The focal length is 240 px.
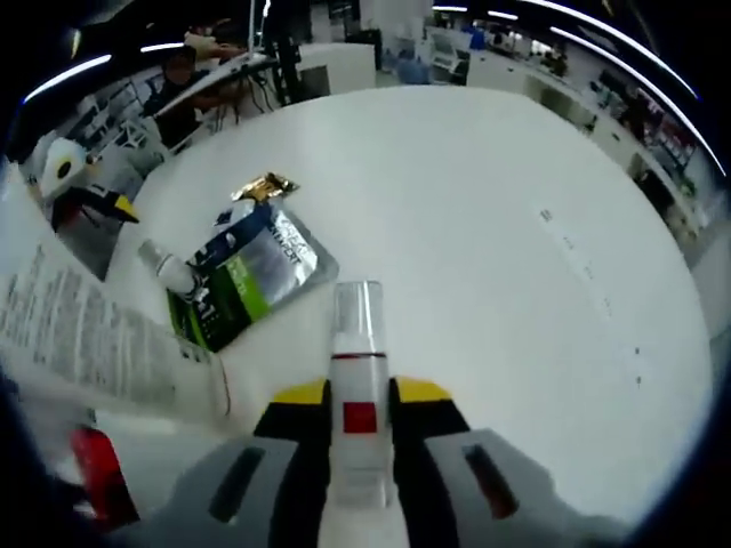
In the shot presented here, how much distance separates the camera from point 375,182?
0.242 m

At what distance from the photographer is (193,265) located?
0.197 metres

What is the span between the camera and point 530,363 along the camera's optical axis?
0.136m

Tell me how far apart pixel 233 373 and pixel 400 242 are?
169mm

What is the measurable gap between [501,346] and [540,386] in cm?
4.8

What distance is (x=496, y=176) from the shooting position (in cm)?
24.4

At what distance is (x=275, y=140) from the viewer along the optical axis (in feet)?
1.051

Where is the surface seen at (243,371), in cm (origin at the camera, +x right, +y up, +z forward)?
(-8.6, -7.2, 14.7)

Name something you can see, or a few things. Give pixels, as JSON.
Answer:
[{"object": "red band", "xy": [359, 355]}]

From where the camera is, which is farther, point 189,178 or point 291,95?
point 291,95

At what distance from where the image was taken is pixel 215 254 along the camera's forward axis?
20.1 centimetres

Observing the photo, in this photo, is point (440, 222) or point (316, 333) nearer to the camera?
point (316, 333)

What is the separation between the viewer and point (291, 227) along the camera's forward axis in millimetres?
211

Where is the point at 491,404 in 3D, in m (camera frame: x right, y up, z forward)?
(0.086, -0.089, 0.125)

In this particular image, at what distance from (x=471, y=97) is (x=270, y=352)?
64.3 centimetres

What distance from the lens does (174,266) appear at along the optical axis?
0.165 meters

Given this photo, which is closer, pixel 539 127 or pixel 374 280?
pixel 374 280

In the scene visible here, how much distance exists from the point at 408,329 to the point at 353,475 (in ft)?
0.335
